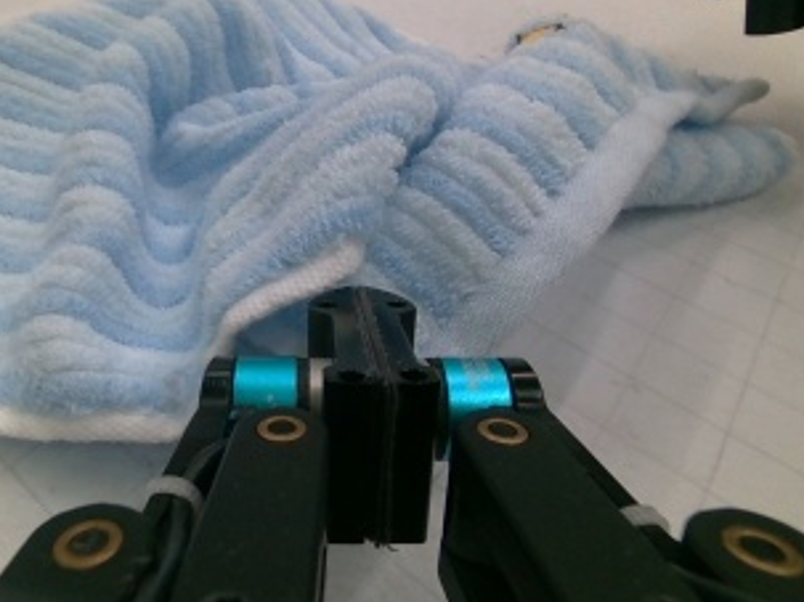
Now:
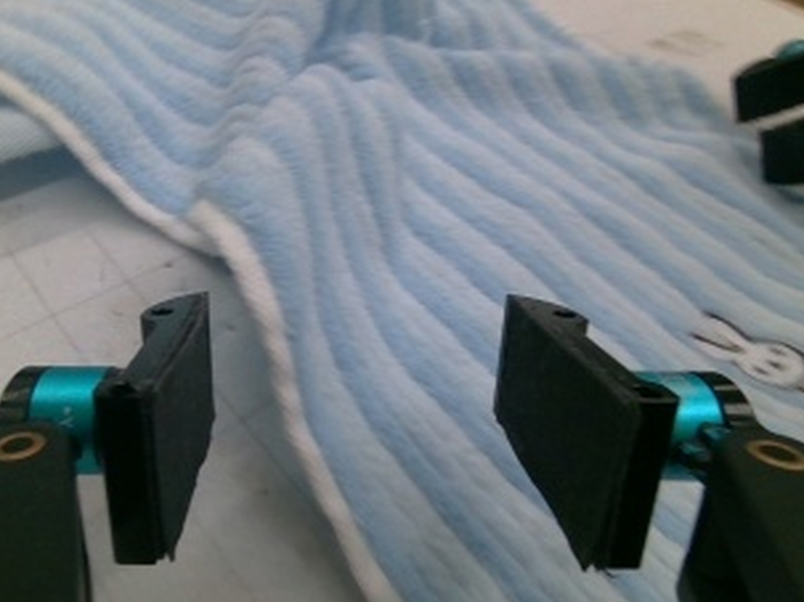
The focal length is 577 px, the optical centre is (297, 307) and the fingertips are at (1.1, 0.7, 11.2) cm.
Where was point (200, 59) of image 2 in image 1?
[18, 191]
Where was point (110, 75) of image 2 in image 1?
out of view
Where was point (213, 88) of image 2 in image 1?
[33, 226]
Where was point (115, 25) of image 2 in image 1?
out of view
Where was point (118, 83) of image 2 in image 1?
out of view
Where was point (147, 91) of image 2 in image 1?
out of view
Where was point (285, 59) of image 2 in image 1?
[108, 180]
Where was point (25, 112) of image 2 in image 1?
out of view
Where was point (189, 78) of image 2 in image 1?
[4, 221]
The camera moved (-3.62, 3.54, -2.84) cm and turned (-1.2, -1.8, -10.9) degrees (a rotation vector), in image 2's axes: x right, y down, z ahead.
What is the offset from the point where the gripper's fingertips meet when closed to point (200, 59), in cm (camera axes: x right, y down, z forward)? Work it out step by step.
Same point in image 1: (18, 191)
Lens distortion: small
Corrected for the turn = (18, 191) rotated by (1.2, 1.8, 10.9) degrees = (66, 132)
Disparity in x = 66 - 200 = -134 px
Pixels from centre = 66 - 297 = -231 px
Depth = (focal length × move right - pixels from centre × move ahead) / disparity = (577 × (-3.62) - (-231) × (-2.84)) / (-134) = (-2088.74 - 656.04) / (-134) = -2744.78 / (-134) = 20.5 cm
Right of the camera = (x - centre x) × depth / focal length = (200 - 297) × 20.5 / 577 = -3.4 cm
Down from the camera = (y - centre y) × depth / focal length = (59 - 307) × 20.5 / 577 = -8.8 cm
Offset = (right, down, depth) - fingertips = (-3.4, -8.8, 20.5) - (1.1, 0.7, 11.2) = (-4.5, -9.5, 9.3) cm
Would closing now pinch that exact spot? no
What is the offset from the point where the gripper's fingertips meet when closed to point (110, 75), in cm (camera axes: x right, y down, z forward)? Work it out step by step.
Same point in image 1: out of view, so can't triangulate
Depth by eye ≈ 17.2 cm
Right of the camera = (x - centre x) × depth / focal length = (110 - 297) × 17.2 / 577 = -5.6 cm
Down from the camera = (y - centre y) × depth / focal length = (75 - 307) × 17.2 / 577 = -6.9 cm
Offset = (right, down, depth) - fingertips = (-5.6, -6.9, 17.2) - (1.1, 0.7, 11.2) = (-6.7, -7.6, 6.0) cm
Would closing now pinch that exact spot? no
